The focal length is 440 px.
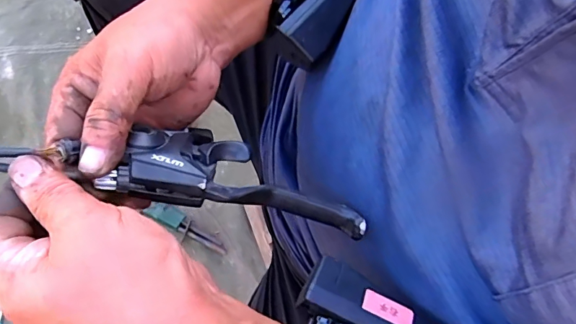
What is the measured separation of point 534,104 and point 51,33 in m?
1.018

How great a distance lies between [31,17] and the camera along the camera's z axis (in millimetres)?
954

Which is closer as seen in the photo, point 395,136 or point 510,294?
point 510,294

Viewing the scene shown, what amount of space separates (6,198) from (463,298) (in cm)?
22.9

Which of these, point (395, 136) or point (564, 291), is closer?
point (564, 291)

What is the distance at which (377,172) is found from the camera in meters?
0.247

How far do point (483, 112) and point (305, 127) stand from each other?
10.8 cm

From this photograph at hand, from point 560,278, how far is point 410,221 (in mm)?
70

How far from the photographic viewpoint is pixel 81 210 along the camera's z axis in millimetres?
170

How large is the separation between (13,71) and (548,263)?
0.957m

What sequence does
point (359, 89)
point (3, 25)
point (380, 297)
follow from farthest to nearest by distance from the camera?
point (3, 25)
point (359, 89)
point (380, 297)

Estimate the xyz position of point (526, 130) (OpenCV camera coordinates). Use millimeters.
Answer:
(93, -12, 198)

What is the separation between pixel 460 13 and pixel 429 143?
6.0 centimetres

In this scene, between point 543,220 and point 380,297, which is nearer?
point 543,220

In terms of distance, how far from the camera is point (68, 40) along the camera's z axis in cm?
90.9

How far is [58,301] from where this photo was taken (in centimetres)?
15.5

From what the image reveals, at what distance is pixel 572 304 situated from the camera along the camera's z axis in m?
0.172

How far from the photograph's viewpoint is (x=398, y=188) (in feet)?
0.778

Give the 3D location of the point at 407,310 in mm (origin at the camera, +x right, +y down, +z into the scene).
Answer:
(57, 74, 229)

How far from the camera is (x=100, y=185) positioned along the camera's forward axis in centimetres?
21.3

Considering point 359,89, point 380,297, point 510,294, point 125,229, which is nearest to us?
point 125,229

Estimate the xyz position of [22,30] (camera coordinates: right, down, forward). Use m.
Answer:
(-0.618, -0.308, 0.941)

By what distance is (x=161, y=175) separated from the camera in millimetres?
220
